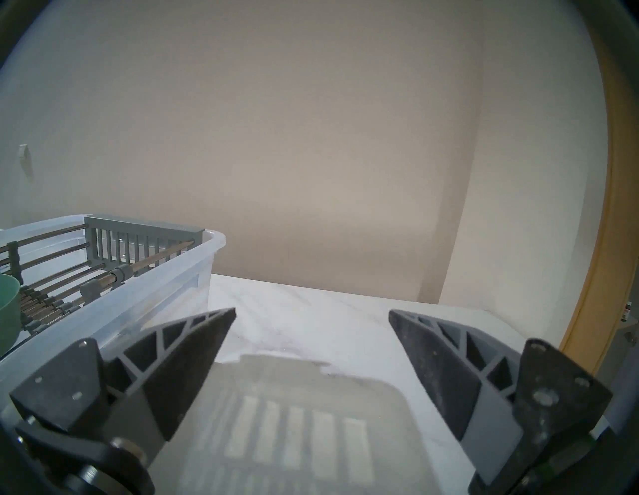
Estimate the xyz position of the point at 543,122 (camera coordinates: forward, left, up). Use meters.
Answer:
(0.610, -0.720, 0.387)

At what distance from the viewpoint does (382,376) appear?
441 mm

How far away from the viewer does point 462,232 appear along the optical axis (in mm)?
1010

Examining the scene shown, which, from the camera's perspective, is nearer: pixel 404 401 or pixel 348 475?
pixel 348 475

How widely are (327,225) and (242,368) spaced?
27.38 inches

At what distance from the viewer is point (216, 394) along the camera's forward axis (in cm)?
34.7

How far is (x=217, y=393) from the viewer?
0.35 m

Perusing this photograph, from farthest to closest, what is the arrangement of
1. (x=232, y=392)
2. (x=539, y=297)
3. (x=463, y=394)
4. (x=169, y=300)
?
(x=539, y=297) → (x=232, y=392) → (x=169, y=300) → (x=463, y=394)

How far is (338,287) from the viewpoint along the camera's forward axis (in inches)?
42.72

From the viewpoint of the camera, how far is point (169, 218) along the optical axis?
0.98 meters

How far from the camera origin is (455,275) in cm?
103.2

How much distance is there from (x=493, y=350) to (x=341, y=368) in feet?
1.42

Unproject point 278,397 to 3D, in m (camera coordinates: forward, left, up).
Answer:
(0.362, 0.059, -0.239)

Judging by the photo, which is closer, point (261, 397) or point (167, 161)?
point (261, 397)

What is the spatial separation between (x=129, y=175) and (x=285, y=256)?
2.432ft

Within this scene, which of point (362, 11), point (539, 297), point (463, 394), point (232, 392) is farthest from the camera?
point (362, 11)

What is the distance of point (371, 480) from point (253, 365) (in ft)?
0.86

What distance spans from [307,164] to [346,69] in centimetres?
39.0

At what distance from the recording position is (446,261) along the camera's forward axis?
107.3 cm

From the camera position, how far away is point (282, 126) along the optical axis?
2.986 ft

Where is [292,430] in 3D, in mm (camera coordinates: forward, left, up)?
(308, 32, -257)

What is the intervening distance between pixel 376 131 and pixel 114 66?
1.14 meters
